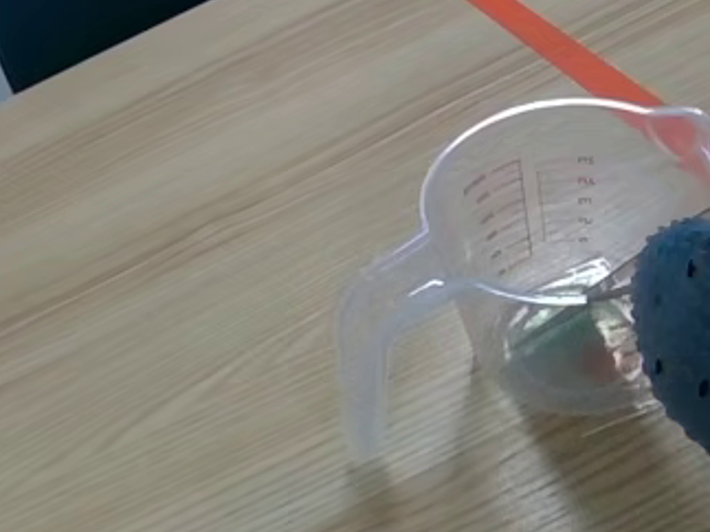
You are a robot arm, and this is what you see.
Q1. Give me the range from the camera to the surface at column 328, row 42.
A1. 20.9 inches

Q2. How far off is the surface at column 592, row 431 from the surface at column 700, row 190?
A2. 3.7 inches

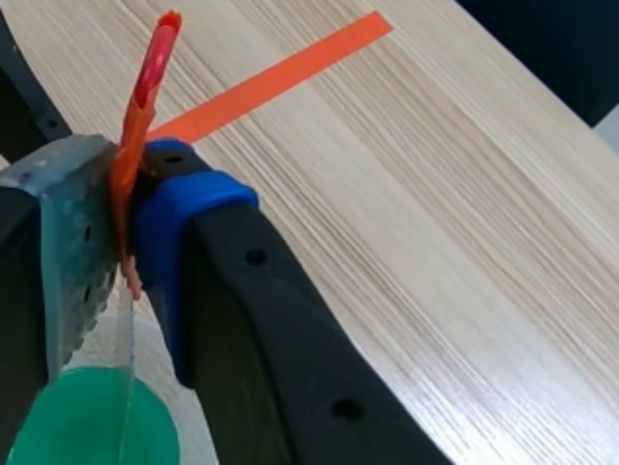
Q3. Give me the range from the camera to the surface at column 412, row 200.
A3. 19.1 inches

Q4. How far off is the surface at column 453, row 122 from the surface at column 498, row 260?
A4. 3.9 inches

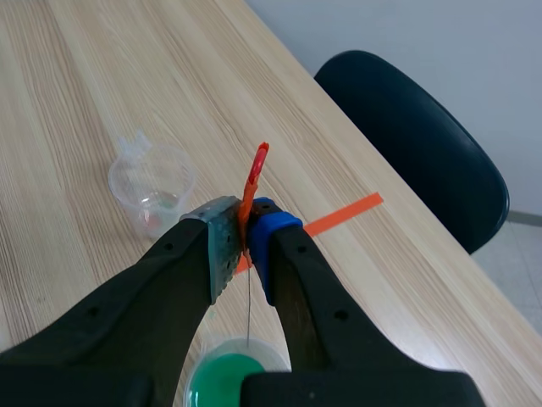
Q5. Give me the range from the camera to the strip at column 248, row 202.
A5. 4.9 inches

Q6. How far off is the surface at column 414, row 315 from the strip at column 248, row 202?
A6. 15.5 inches

